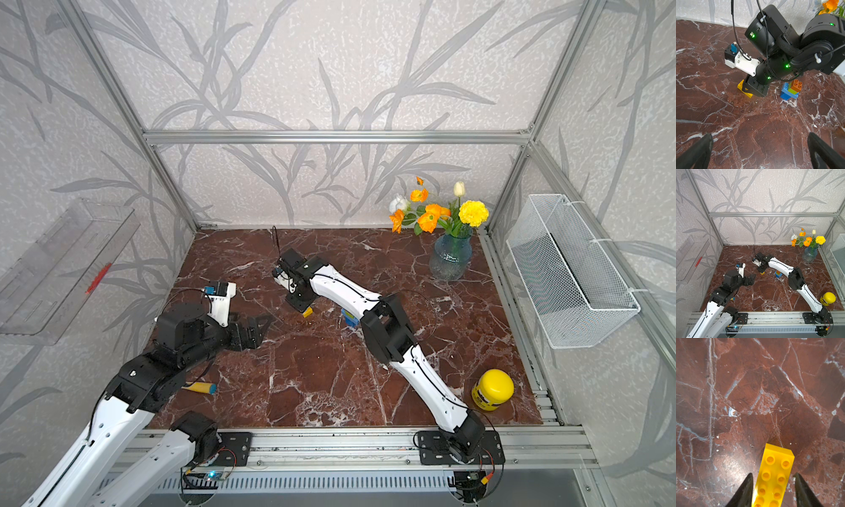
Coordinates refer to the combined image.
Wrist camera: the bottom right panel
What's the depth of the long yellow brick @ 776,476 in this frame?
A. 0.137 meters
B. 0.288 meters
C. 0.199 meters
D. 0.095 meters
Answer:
D
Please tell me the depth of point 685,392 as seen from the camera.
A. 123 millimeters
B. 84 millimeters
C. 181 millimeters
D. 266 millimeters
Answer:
A
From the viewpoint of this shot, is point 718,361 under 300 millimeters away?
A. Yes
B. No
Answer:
A
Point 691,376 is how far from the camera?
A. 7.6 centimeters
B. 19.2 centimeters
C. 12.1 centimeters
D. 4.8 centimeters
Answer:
C
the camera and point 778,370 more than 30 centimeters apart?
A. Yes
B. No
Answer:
B
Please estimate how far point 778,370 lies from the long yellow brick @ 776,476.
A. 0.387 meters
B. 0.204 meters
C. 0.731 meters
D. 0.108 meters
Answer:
D
